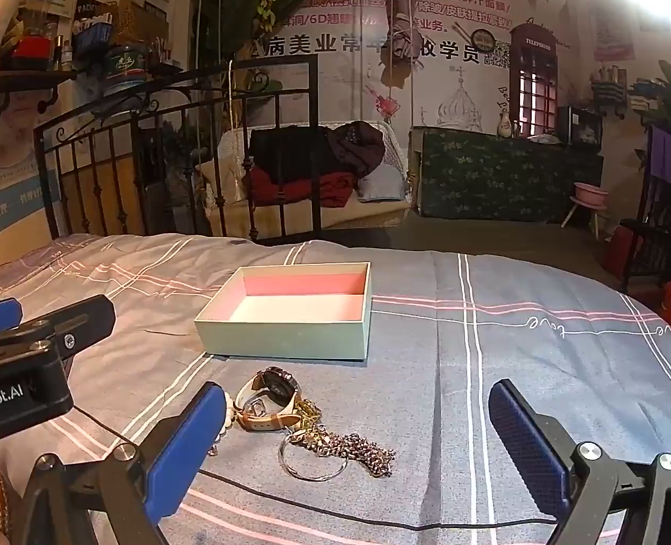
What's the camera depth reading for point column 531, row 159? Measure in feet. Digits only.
7.6

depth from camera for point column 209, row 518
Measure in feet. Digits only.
0.6

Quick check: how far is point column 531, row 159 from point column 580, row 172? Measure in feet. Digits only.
1.9

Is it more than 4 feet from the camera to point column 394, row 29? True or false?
True

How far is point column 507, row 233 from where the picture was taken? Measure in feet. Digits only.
7.4

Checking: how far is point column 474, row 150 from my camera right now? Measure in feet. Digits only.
7.6

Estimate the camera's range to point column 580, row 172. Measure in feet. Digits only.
7.6

